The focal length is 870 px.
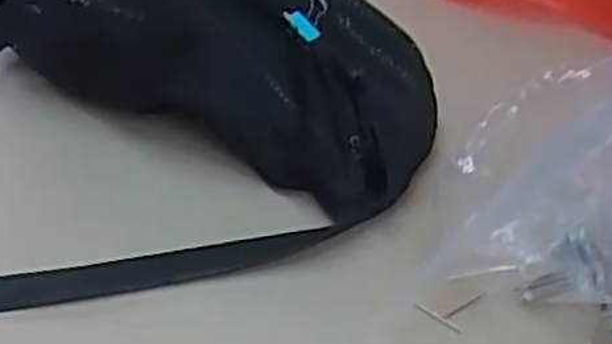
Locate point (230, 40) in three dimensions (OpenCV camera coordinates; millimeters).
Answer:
(-40, -68, 450)

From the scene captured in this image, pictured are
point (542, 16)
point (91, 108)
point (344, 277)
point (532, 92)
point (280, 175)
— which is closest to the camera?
point (532, 92)

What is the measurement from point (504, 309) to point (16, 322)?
21.7 centimetres

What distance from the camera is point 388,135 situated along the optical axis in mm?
432

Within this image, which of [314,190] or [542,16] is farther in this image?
[542,16]

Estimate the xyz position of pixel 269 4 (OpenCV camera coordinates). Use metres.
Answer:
(-0.019, -0.085, 0.445)

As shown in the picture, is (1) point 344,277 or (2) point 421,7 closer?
(1) point 344,277

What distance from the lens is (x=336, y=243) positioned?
427mm

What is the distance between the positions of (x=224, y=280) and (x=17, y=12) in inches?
8.45

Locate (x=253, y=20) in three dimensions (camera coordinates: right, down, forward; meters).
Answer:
(-0.027, -0.078, 0.449)

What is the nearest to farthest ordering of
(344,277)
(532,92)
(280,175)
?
1. (532,92)
2. (344,277)
3. (280,175)

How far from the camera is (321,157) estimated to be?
0.434 metres

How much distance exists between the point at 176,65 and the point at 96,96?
66mm

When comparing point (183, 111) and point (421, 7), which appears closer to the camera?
point (183, 111)

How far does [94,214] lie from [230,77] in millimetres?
127

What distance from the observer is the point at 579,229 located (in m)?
0.407

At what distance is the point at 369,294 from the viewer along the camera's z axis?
400 mm

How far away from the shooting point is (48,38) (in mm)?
504

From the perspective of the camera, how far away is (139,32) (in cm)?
47.7

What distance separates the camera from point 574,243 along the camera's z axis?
0.409 meters

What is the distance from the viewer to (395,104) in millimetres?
467

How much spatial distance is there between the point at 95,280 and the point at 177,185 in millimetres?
106
